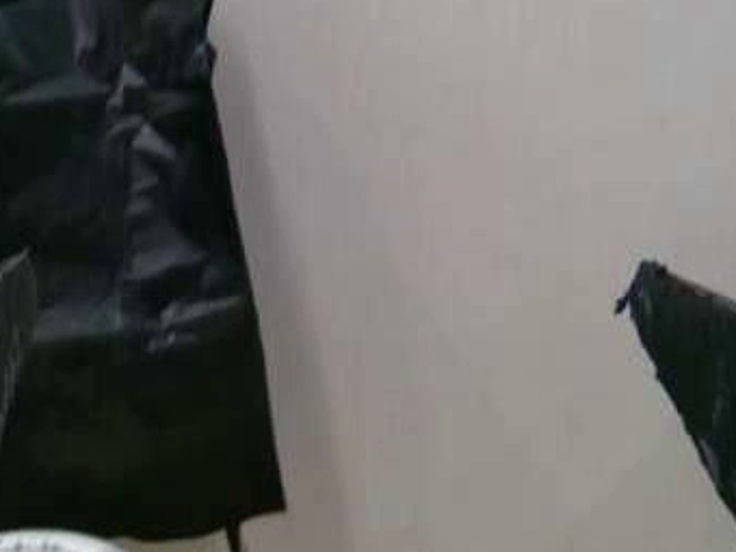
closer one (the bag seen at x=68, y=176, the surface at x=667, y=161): The bag seen at x=68, y=176.
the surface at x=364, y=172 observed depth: 487 mm.
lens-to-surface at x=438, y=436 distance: 533 mm.
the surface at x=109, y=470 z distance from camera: 473 mm.
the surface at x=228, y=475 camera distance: 485 mm.
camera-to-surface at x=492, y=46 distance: 468 mm.
